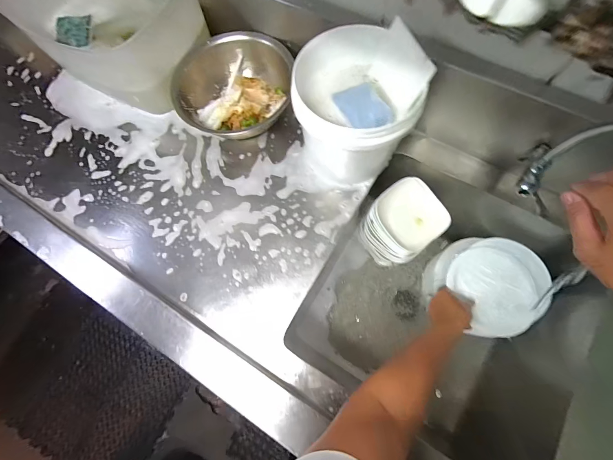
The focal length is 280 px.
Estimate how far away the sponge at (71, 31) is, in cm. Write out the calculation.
Edge pixels: (55, 29), (91, 29)
Physical span ≈ 8.1 cm
Span in pixels = 91 - 55 = 36 px
Depth = focal length · physical span / span in pixels = 280 · 8.1 / 36 = 63.0 cm
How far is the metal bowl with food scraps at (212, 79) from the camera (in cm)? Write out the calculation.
Edge pixels: (170, 84), (290, 84)
Physical span ≈ 26.9 cm
Span in pixels = 290 - 170 = 120 px
Depth = focal length · physical span / span in pixels = 280 · 26.9 / 120 = 62.8 cm
